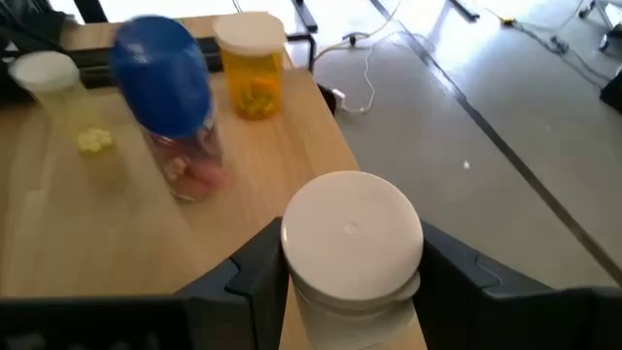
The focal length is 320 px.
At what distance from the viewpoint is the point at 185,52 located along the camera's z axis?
5.51 inches

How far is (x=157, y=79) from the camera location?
13.4cm

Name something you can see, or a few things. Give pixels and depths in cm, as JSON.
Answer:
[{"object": "white lid", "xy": [352, 238], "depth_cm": 8.1}, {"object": "orange bottle", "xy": [254, 63], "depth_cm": 20.5}, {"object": "blue-lidded jar", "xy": [166, 107], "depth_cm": 13.8}, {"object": "pale bottle", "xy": [53, 87], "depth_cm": 16.7}]

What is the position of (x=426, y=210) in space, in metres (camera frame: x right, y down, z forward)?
(0.485, 0.157, 1.400)

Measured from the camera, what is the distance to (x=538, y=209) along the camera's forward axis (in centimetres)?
145.2

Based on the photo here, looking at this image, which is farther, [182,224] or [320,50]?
[320,50]

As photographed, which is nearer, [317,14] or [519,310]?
[519,310]

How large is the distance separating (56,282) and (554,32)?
3323 mm

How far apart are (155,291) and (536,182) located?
1819 millimetres

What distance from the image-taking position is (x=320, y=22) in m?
2.263

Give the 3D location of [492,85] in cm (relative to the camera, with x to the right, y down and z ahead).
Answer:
(112.1, -57.9, 200.2)

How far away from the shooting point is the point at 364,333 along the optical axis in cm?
8.7

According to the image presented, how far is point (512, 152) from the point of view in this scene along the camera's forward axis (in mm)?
1657

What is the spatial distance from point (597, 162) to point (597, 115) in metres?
0.446

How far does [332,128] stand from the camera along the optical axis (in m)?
0.245

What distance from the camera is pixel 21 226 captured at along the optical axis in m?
0.325

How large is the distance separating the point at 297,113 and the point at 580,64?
286.5 cm

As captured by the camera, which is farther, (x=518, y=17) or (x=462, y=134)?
(x=518, y=17)
